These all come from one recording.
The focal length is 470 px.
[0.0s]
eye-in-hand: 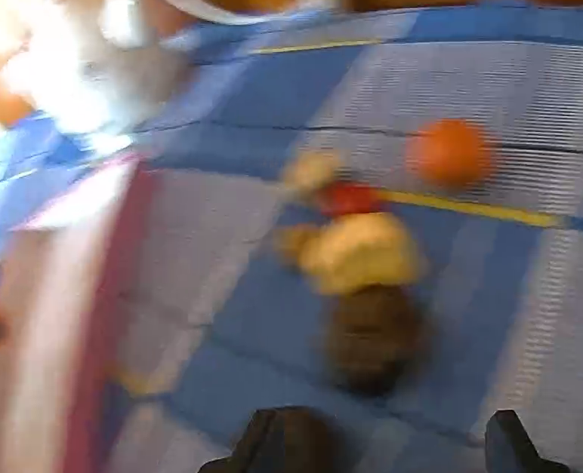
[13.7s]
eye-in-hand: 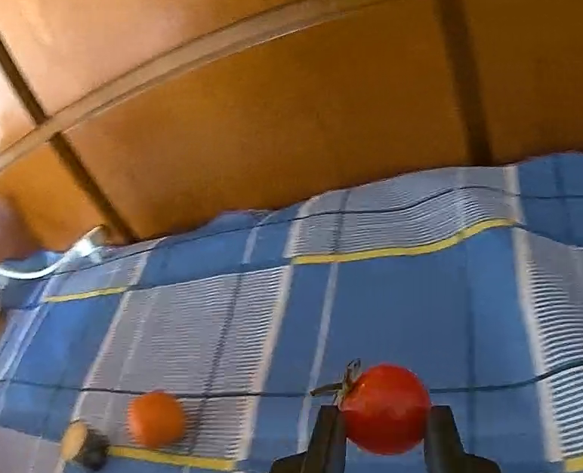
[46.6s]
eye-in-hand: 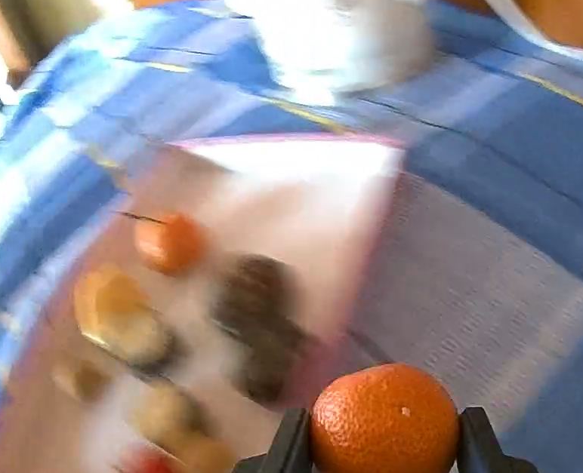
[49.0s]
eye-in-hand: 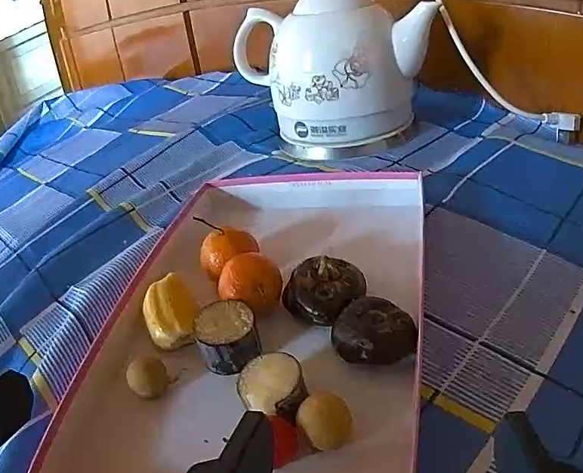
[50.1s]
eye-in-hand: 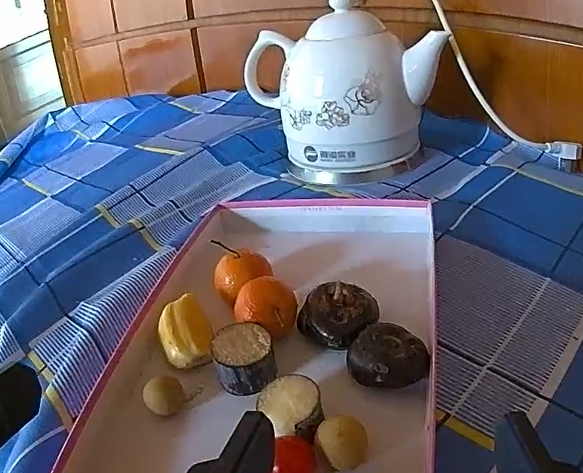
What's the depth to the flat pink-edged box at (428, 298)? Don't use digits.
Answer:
Twenty-eight centimetres.
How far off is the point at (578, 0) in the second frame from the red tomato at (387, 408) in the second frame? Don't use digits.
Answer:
Thirty centimetres.
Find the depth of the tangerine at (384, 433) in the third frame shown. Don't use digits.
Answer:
Ten centimetres.
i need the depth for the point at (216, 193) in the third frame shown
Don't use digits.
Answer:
Thirty-five centimetres.
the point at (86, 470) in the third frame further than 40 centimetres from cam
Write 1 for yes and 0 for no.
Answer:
0
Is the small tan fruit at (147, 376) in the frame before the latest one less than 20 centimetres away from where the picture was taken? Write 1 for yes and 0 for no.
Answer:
0
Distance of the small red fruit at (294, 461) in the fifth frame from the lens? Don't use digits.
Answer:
Nineteen centimetres.
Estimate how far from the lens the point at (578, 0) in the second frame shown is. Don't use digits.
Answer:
Twenty-four centimetres.
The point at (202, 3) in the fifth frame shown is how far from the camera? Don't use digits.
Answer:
Eighty-one centimetres.
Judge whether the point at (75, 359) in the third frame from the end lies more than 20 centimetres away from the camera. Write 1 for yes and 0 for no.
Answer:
1
